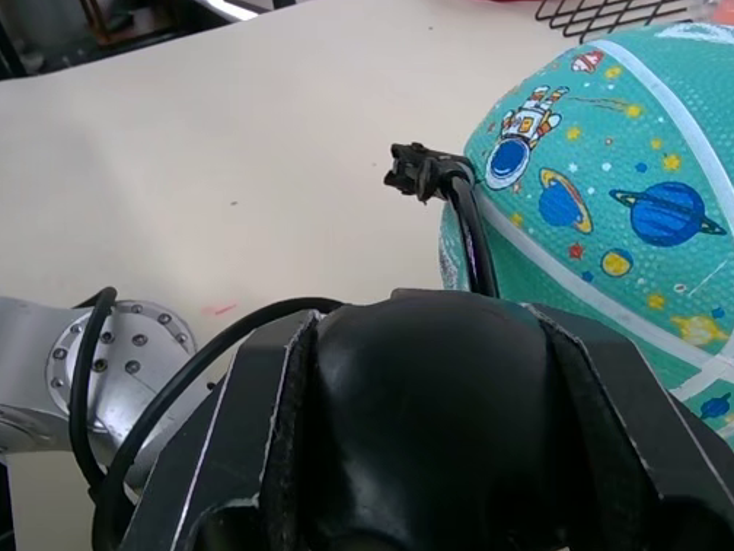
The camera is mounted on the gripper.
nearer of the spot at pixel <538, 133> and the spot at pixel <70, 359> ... the spot at pixel <538, 133>
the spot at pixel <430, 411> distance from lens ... 2.8 inches
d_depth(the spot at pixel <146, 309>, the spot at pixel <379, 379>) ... 6.7 inches
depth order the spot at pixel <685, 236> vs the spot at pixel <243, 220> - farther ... the spot at pixel <243, 220>
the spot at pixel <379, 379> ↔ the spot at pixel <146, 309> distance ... 7.7 inches
